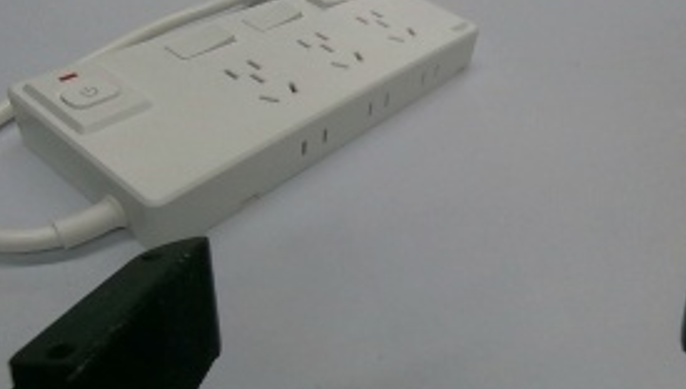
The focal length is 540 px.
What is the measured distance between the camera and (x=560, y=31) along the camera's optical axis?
0.376 meters

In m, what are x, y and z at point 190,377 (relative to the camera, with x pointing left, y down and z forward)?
(0.024, 0.030, 0.088)

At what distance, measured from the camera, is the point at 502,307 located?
0.193 m

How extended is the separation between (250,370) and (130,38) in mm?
173

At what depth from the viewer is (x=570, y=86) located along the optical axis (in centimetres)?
32.2

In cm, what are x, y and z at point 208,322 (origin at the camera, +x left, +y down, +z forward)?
(2.3, 2.2, 9.4)

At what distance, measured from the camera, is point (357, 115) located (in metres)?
0.249

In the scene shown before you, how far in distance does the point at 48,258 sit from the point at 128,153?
4.4cm

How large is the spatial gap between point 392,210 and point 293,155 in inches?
1.83

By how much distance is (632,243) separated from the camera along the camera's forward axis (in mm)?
226

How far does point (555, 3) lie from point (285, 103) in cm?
28.4

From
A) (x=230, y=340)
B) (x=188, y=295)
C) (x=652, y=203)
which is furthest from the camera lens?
(x=652, y=203)

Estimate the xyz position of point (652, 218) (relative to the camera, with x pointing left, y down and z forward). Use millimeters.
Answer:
(-145, 11, 241)

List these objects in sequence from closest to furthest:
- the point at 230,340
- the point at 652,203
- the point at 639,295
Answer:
the point at 230,340, the point at 639,295, the point at 652,203

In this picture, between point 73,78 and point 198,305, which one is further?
point 73,78

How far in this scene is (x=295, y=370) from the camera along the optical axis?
0.168m

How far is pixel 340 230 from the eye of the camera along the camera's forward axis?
214 millimetres

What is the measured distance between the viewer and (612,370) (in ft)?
0.581

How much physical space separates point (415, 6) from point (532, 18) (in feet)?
0.398

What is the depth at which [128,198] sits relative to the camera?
7.35 inches

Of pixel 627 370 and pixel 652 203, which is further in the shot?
pixel 652 203

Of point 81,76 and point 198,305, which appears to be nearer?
point 198,305

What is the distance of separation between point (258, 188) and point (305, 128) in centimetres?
3.1
